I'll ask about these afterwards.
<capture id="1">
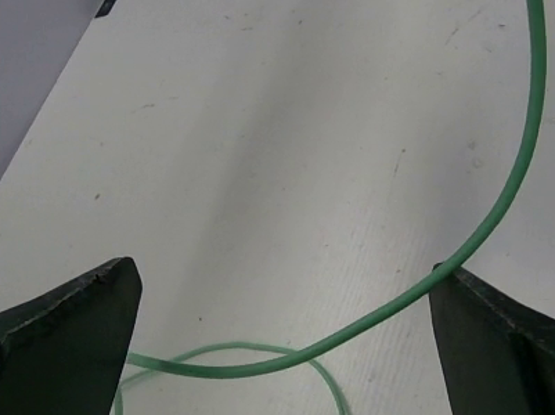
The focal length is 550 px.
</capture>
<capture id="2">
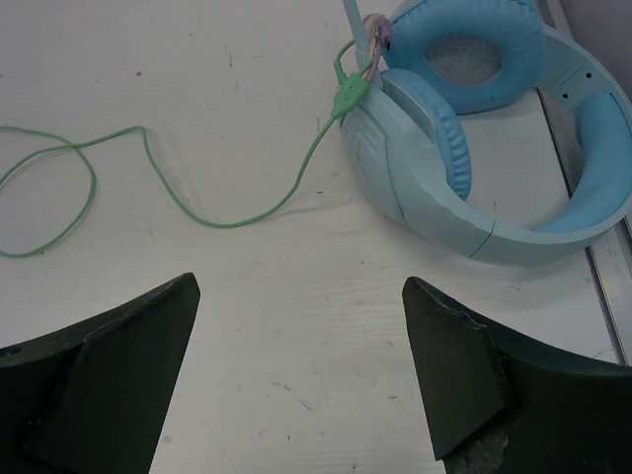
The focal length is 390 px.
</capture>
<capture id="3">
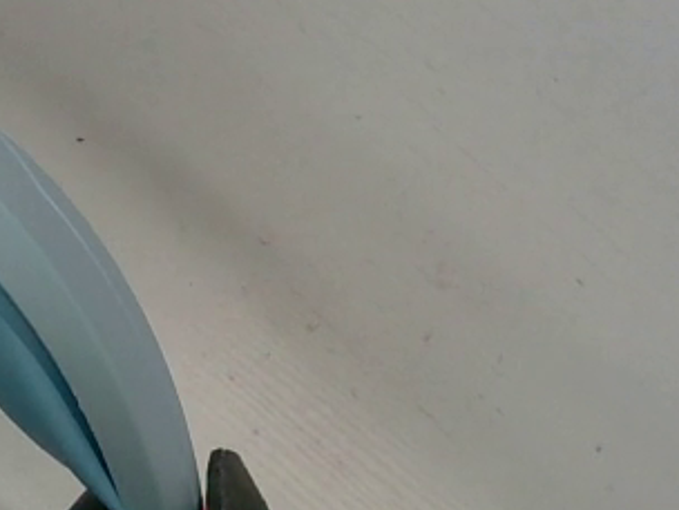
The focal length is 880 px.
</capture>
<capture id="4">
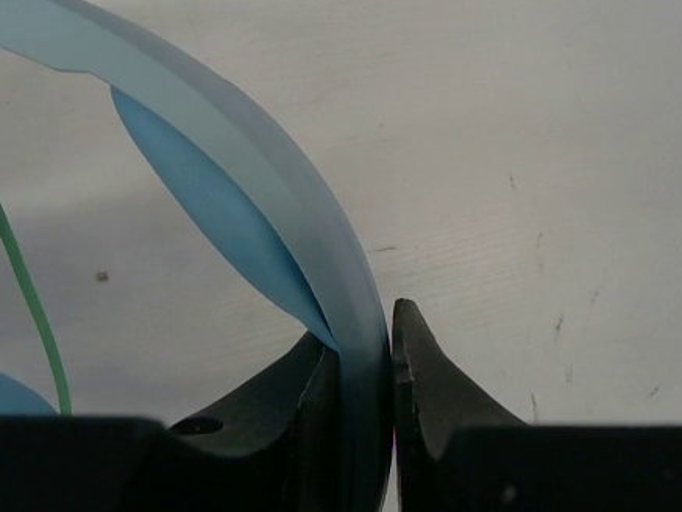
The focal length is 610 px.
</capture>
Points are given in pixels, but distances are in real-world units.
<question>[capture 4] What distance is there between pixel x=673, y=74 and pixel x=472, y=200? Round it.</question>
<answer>13cm</answer>
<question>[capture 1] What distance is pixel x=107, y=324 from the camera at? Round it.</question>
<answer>13cm</answer>
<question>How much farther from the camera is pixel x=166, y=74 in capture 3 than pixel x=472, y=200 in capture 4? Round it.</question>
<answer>6cm</answer>
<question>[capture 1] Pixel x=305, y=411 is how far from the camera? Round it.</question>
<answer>33cm</answer>
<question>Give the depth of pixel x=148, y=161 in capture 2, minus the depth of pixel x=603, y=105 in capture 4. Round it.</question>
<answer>8cm</answer>
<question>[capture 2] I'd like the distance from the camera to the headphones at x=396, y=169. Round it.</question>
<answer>24cm</answer>
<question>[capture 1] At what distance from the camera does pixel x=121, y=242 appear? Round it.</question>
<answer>51cm</answer>
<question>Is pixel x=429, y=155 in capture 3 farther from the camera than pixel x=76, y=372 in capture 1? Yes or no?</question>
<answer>Yes</answer>
